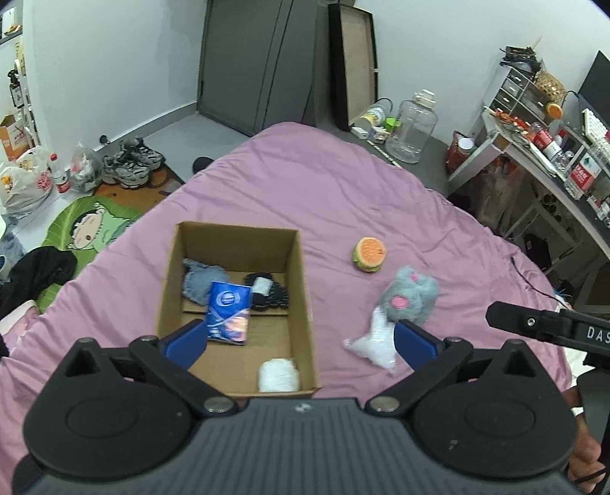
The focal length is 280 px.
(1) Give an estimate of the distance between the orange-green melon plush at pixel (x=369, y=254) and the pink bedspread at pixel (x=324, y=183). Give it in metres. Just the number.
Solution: 0.189
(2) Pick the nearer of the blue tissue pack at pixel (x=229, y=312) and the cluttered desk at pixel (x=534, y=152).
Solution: blue tissue pack
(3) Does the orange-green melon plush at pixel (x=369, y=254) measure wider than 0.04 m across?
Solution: yep
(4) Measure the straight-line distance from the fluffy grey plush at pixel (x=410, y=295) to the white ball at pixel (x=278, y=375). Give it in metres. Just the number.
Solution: 0.196
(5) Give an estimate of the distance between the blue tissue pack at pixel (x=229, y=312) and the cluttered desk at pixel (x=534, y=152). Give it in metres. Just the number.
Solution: 0.760
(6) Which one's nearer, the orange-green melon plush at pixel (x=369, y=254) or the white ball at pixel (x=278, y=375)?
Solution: white ball
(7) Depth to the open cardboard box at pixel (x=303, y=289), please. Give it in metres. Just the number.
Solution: 0.304
